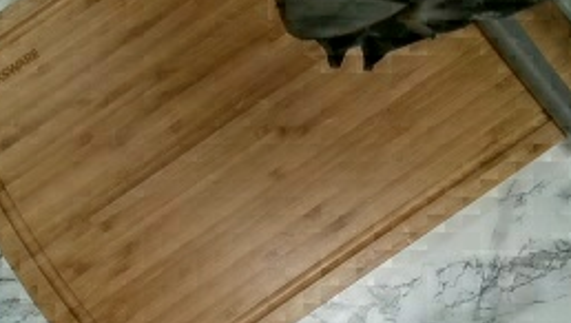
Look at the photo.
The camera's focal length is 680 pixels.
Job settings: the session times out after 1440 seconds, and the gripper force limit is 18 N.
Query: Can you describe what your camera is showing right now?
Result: A wooden cutting board lies at an angle across most of the view, on a pale surface with dark veins. At the top edge is a dark shape with two short points, probably part of the gripper, and a grey bar crosses the upper right corner.
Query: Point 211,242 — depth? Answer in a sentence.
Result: It's about 45.6 cm away.
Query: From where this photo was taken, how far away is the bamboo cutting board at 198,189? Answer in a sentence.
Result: Its depth is about 45.9 cm.
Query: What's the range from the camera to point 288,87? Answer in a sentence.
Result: Point 288,87 sits about 46.8 cm away.
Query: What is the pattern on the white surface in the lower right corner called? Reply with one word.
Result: Marble
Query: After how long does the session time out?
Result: The session times out after 1440 seconds.
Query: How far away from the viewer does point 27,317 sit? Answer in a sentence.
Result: Point 27,317 sits about 44.9 cm away.
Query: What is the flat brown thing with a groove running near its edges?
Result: It is a wooden cutting board.
